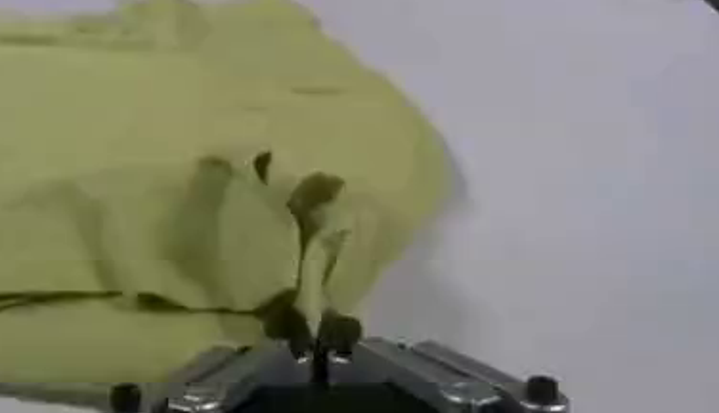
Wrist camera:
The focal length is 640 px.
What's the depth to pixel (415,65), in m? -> Depth: 0.448 meters.
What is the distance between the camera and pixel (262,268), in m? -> Around 0.236 meters.
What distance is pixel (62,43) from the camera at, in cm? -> Estimated at 38.7 centimeters.
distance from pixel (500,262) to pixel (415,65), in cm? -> Somewhere around 19.6 centimeters.
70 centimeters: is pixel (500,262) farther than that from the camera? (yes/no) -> No
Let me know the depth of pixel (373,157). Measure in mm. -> The camera is 334 millimeters from pixel (373,157).
